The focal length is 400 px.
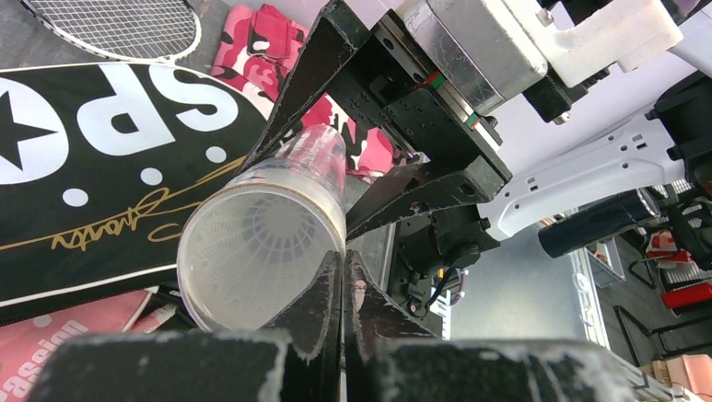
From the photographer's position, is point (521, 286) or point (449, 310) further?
point (521, 286)

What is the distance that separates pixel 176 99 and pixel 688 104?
50.7cm

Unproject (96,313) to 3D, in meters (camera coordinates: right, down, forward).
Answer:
(-0.203, 0.088, 0.303)

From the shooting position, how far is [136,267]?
32.1 centimetres

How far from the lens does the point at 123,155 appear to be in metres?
0.370

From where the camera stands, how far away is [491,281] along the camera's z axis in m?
0.690

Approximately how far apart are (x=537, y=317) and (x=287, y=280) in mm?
679

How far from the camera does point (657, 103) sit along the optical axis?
1.284 ft

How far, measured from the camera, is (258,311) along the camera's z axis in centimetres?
16.2

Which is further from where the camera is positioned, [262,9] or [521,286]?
[521,286]

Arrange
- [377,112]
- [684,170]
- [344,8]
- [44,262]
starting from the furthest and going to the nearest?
[684,170] > [44,262] > [377,112] > [344,8]

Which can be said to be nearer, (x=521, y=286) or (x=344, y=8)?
(x=344, y=8)

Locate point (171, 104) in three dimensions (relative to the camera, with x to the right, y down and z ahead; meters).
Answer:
(-0.197, -0.103, 0.423)

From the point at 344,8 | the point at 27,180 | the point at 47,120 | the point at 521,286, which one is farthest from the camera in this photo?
the point at 521,286

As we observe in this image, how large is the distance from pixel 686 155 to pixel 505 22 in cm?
36.2

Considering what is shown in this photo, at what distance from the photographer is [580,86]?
125 millimetres

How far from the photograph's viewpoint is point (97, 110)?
0.373m

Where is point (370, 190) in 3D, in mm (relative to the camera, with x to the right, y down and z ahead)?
(9, -6, 254)

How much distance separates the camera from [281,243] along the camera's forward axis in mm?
189

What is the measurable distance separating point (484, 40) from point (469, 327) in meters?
0.556

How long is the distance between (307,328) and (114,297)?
1.008ft

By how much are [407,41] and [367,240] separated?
40.5cm

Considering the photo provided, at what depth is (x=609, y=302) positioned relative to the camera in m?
2.900
